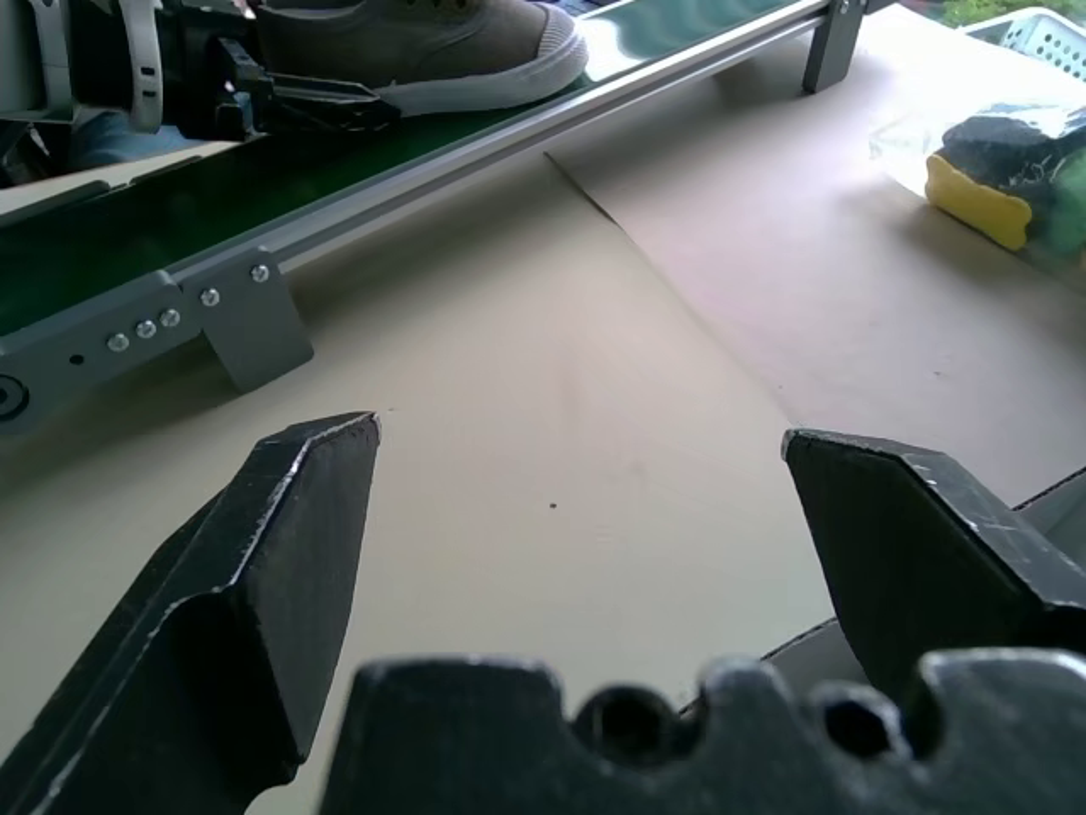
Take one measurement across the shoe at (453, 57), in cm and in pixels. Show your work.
Physical size: about 14.3 cm
Edge pixels: (265, 57), (586, 57)
Size in pixels = 586 - 265 = 321 px
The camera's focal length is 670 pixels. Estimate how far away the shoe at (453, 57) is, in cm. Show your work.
Distance from the camera = focal length * physical size / size in pixels = 670 * 14.3 / 321 = 29.8 cm
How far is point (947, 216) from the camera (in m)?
0.389
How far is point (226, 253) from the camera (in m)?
0.253
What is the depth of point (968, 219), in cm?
37.6
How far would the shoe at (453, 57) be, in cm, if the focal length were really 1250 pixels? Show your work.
Distance from the camera = focal length * physical size / size in pixels = 1250 * 14.3 / 321 = 55.7 cm
